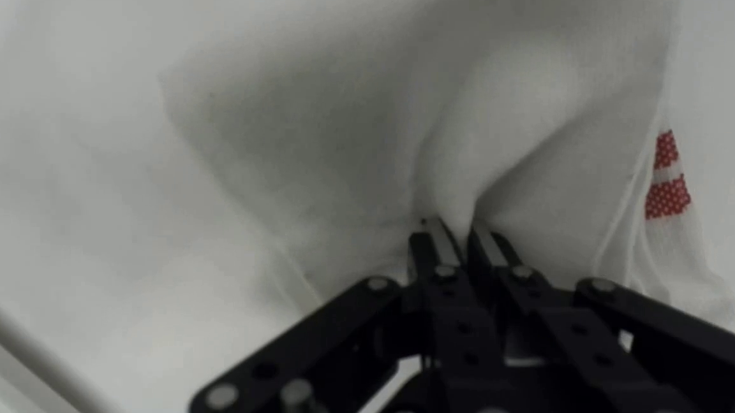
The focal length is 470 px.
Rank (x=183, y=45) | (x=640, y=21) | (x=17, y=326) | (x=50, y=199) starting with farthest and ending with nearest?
1. (x=17, y=326)
2. (x=50, y=199)
3. (x=183, y=45)
4. (x=640, y=21)

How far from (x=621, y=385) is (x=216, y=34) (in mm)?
160

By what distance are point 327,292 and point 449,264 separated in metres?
0.061

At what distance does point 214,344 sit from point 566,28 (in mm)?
187

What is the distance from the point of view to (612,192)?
0.495 feet

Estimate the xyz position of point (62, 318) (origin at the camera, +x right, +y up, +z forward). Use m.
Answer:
(-0.141, -0.052, 0.218)

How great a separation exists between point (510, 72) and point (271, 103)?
8.2cm

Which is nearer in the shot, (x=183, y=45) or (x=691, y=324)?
(x=691, y=324)

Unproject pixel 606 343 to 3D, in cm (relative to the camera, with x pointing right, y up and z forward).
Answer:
(4.8, -2.8, 9.4)

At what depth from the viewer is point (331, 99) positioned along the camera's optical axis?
16.3 centimetres

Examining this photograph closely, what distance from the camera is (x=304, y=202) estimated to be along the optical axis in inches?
6.89

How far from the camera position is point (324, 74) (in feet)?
0.527

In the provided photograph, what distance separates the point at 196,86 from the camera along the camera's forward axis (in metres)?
0.170

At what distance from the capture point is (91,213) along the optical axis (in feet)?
0.653

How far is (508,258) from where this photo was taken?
0.460ft

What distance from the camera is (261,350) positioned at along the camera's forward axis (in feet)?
0.325

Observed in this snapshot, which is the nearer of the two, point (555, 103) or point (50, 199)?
point (555, 103)

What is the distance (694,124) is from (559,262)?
65mm

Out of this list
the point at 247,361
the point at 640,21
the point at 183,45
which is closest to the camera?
the point at 247,361

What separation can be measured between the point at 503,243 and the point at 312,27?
0.313 ft

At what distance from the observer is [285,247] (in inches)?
7.10

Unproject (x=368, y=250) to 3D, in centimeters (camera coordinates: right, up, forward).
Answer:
(0.0, -1.6, 17.4)
